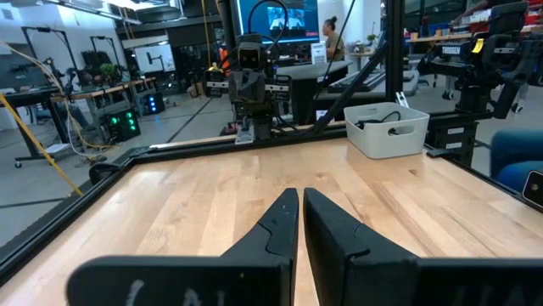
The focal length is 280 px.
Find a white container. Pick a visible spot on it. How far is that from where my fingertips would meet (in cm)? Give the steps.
Where the fingertips would meet: at (299, 203), depth ≈ 11.0 cm
White container: at (376, 139), depth ≈ 57.9 cm
Forward = object depth - fingertip depth = 57.9 - 11.0 = 46.9 cm
Right of the fingertips ≈ 20.6 cm
Down from the fingertips ≈ -5.2 cm
Distance = √(forward² + right² + down²) = √(46.9² + 20.6² + (-5.2)²) = 51.5 cm
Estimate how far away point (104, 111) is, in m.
4.055
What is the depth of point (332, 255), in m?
0.070
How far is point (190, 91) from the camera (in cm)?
524.4
